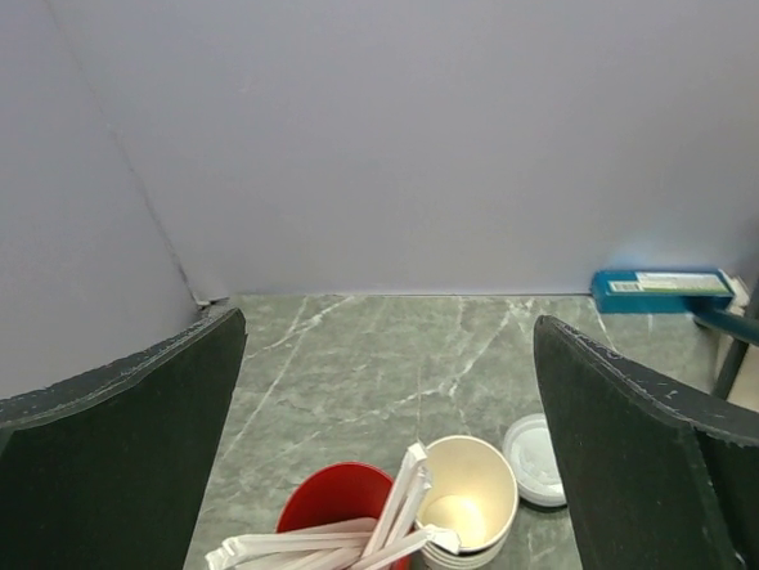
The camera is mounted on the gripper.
**Question:** Do we move right or left to line up with the red cup?
**Answer:** Left.

**Question:** How far does the hand have to reach forward to get level with the red cup in millimetres?
**Answer:** ~46mm.

